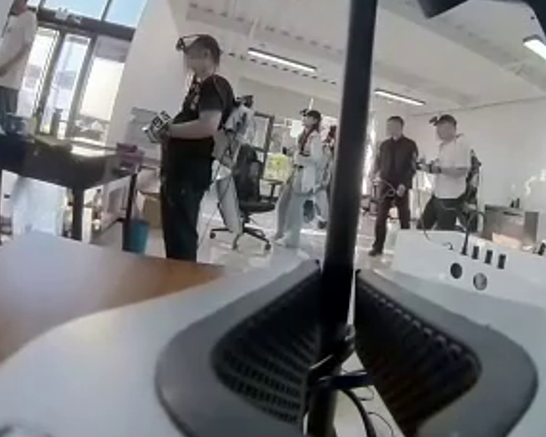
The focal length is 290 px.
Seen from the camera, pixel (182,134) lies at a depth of 150.8 cm.
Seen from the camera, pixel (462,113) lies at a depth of 414.6 cm.
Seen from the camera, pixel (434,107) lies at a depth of 407.9 cm.
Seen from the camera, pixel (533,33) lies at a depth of 194.7 cm.
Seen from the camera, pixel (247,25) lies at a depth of 379.3 cm.
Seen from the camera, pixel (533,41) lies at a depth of 166.6 cm.
